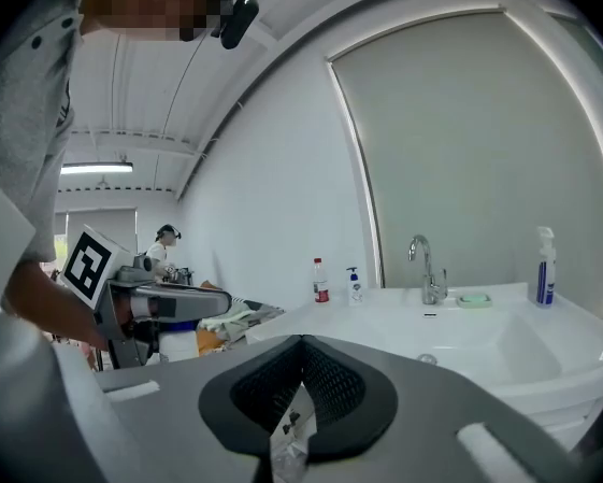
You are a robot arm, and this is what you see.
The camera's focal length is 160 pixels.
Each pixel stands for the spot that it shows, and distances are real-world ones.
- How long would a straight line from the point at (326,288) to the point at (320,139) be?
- 80.6 cm
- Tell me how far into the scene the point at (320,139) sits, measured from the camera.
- 84.9 cm
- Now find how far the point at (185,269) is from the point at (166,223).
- 120.7 cm
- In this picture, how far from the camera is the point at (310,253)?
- 92.3 cm
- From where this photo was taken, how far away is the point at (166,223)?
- 308.4 cm
